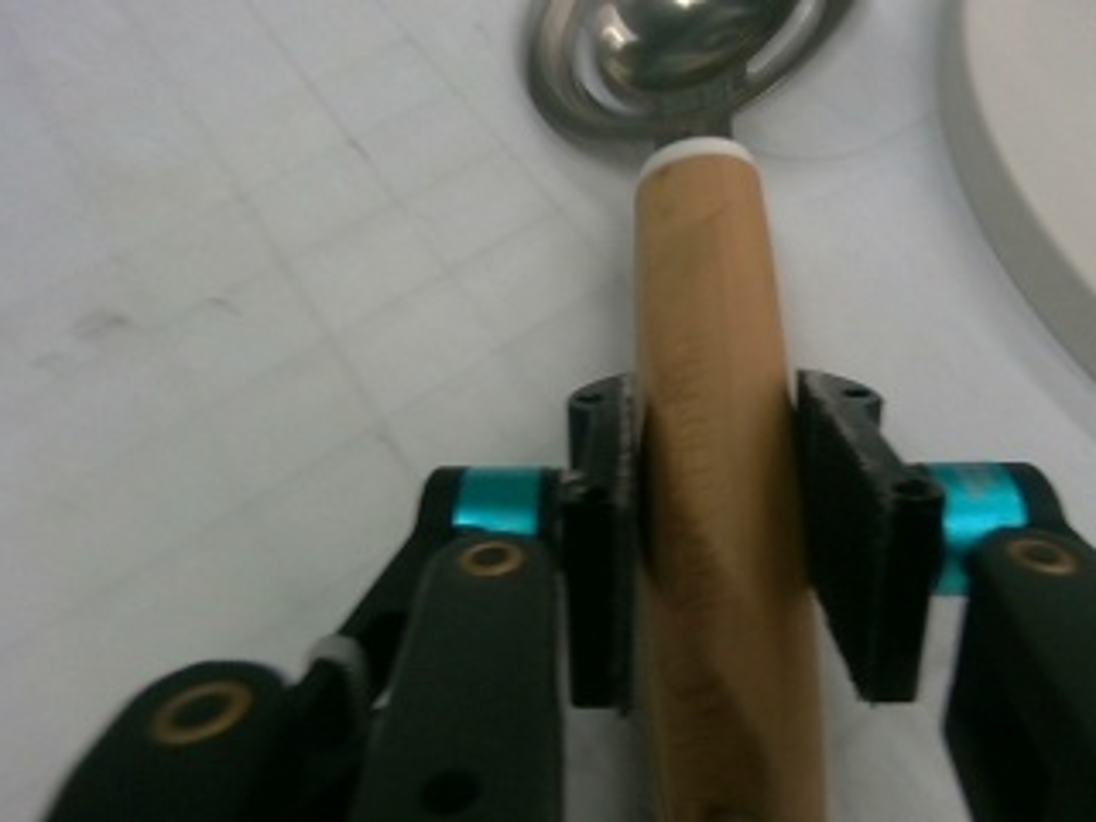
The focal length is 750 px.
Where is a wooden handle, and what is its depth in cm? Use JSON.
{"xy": [727, 683], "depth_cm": 7.5}
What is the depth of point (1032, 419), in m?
0.115
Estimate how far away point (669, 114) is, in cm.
13.9
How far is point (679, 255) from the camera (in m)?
0.093
